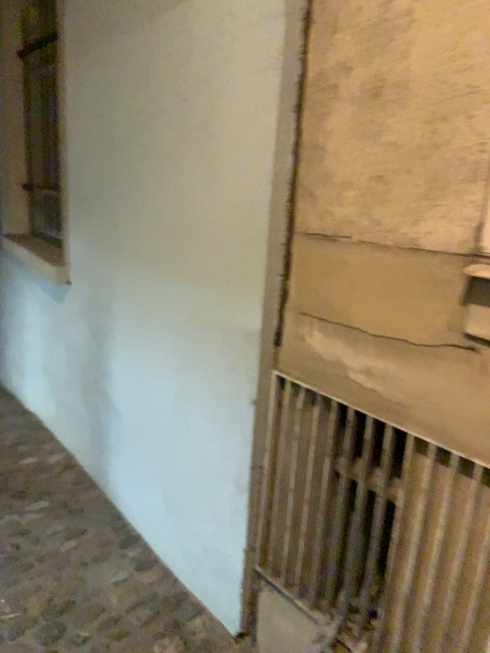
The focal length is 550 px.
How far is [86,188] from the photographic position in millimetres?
2574

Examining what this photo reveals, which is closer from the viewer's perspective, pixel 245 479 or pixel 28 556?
pixel 245 479

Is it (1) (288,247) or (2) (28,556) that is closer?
(1) (288,247)

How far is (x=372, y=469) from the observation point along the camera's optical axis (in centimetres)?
128

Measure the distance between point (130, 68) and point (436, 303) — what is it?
151 centimetres

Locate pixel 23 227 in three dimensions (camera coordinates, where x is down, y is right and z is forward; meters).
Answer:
(-0.62, -1.48, 3.68)

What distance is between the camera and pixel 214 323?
1.63m

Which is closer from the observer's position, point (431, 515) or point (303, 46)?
point (431, 515)

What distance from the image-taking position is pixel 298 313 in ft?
4.57

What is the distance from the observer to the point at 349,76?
1187 mm

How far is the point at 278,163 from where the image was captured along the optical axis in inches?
52.2

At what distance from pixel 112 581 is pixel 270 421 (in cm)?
99

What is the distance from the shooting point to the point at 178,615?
1.81 meters

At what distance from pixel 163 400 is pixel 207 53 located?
3.80 feet

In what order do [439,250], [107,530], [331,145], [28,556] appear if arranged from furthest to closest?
[107,530] > [28,556] > [331,145] > [439,250]

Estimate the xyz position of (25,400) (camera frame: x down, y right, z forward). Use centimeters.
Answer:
(56, -150, 377)

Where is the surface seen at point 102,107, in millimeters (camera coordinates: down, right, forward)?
(-894, -598, 2309)

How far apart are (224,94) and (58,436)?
2.38 m

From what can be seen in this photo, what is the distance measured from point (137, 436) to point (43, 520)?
59 centimetres

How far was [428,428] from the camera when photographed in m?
1.12

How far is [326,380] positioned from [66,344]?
2072 millimetres

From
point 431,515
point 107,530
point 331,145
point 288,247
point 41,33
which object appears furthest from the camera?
point 41,33

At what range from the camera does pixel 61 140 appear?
302 centimetres
